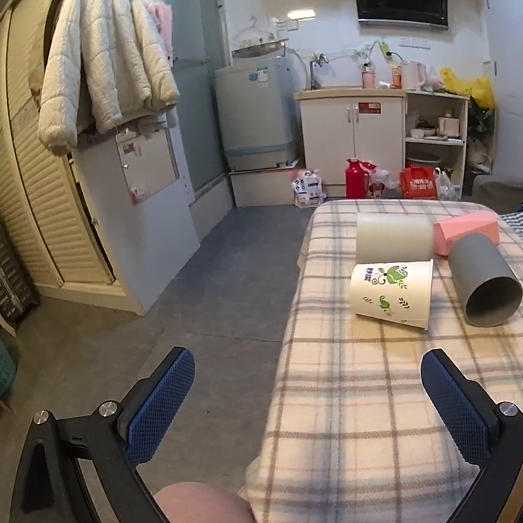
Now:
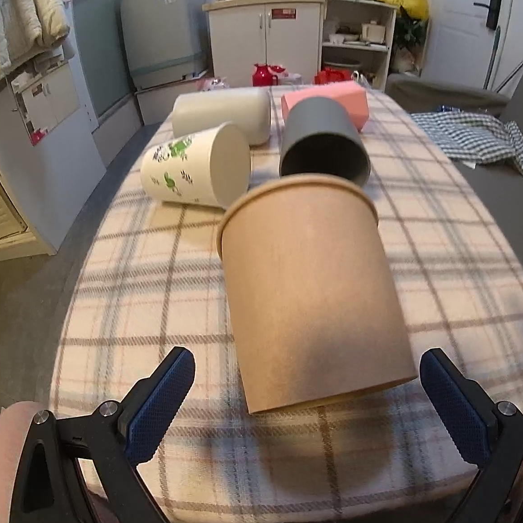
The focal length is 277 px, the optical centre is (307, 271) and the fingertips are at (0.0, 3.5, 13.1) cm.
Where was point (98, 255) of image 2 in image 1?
[301, 357]
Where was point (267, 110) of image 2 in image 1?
[431, 238]
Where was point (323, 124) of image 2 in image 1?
[496, 269]
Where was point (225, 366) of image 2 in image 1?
[446, 448]
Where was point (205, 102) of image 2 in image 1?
[384, 226]
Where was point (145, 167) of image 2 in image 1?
[355, 285]
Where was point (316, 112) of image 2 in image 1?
[485, 254]
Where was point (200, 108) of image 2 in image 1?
[383, 233]
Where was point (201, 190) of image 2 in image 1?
[414, 315]
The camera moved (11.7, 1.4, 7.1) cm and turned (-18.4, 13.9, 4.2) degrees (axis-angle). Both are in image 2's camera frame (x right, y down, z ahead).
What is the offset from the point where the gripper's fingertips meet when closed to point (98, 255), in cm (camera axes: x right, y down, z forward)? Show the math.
In image 1: (301, 357)
Lens distortion: too large to triangulate
Estimated depth ≈ 19.3 cm
Right of the camera ≈ -18.5 cm
Down from the camera ≈ -1.4 cm
From the fingertips = (right, down, depth) − fingertips = (-18.5, -1.4, 19.3) − (0.0, 3.5, 13.1) = (-18.5, -4.9, 6.2) cm
Is that point where the fingertips would close? no
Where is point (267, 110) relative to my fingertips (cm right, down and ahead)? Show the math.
In image 1: (431, 238)
Lens distortion: too large to triangulate
Estimated depth ≈ 25.3 cm
Right of the camera ≈ -4.2 cm
Down from the camera ≈ -16.8 cm
From the fingertips = (right, down, depth) − fingertips = (-4.2, -16.8, 25.3) − (0.0, 3.5, 13.1) = (-4.2, -20.3, 12.2) cm
Is that point where the fingertips would close? no
